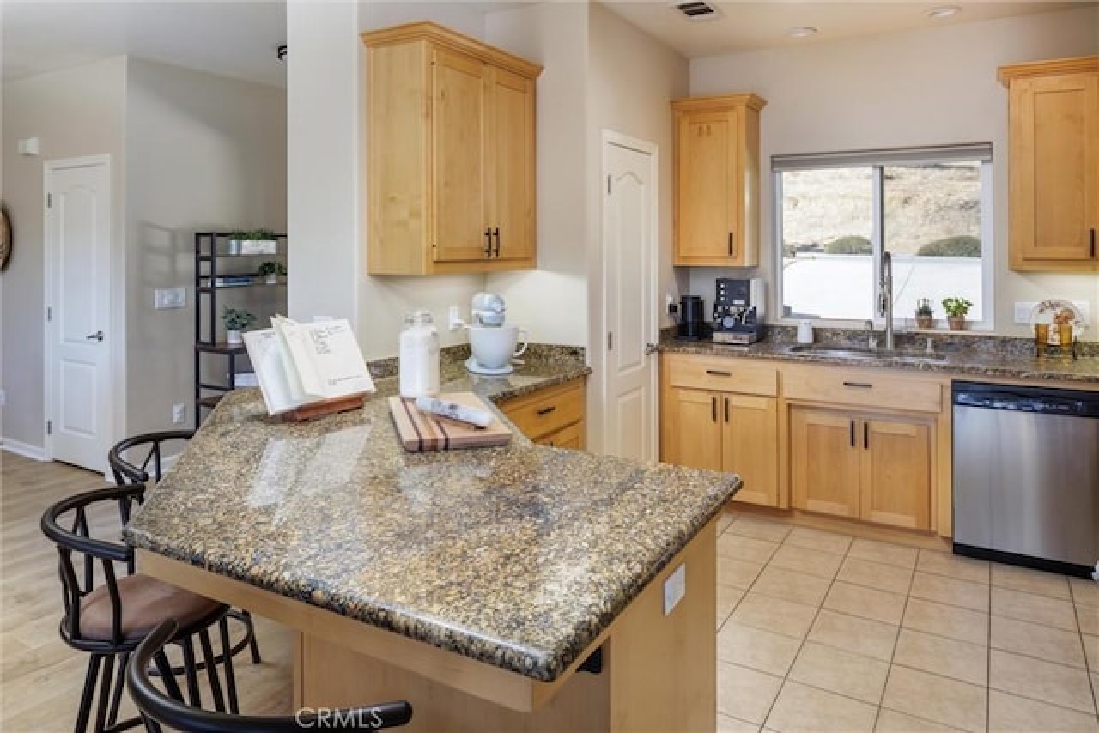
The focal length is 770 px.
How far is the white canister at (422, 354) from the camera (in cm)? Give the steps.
Endpoints: (418, 310), (418, 397)
True size ~ 28.5 cm
Size in pixels = 397 - 310 = 87 px
Distance from the camera = focal length * true size / size in pixels = 770 * 28.5 / 87 = 252.2 cm
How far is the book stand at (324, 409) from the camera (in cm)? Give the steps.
Endpoints: (283, 417), (366, 398)
True size ~ 25.6 cm
Size in pixels = sqrt((366 - 283)**2 + (417 - 398)**2) = 85 px
Distance from the camera = focal length * true size / size in pixels = 770 * 25.6 / 85 = 231.9 cm
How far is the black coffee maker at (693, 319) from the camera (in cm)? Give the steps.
Endpoints: (693, 294), (693, 339)
True size ~ 26.8 cm
Size in pixels = 339 - 294 = 45 px
Distance from the camera = focal length * true size / size in pixels = 770 * 26.8 / 45 = 458.6 cm
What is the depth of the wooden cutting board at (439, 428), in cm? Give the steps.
Endpoints: (393, 425), (503, 420)
True size ~ 28.1 cm
Size in pixels = sqrt((503 - 393)**2 + (425 - 420)**2) = 110 px
Distance from the camera = focal length * true size / size in pixels = 770 * 28.1 / 110 = 196.7 cm
